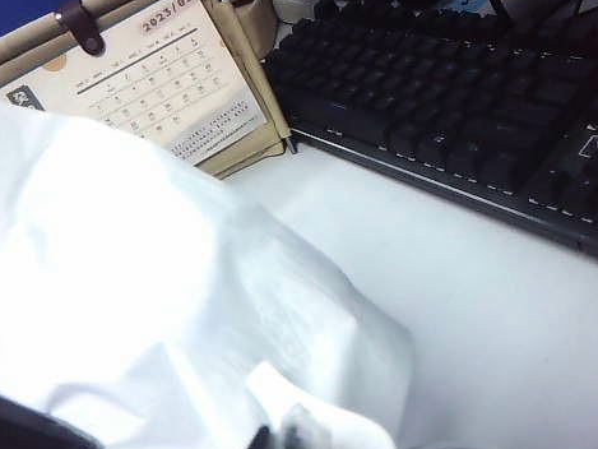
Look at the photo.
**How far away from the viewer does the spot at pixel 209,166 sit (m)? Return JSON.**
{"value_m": 0.451}

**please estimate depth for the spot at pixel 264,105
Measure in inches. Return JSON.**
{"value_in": 17.3}

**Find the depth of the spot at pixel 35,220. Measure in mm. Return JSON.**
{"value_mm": 179}

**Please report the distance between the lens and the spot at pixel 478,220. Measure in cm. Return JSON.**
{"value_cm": 33.8}

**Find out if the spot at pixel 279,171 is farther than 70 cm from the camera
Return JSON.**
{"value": false}

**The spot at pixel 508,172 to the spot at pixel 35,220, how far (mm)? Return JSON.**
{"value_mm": 229}

